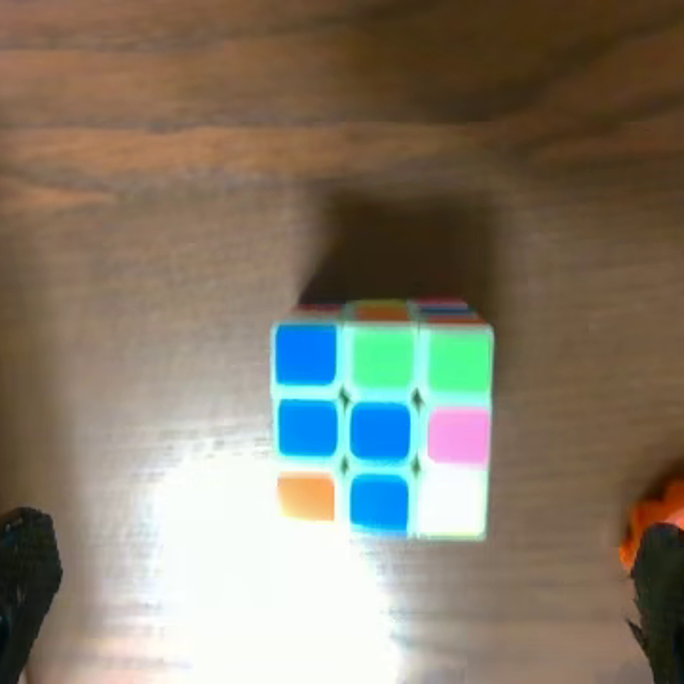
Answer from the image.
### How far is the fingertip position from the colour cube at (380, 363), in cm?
About 6.6 centimeters

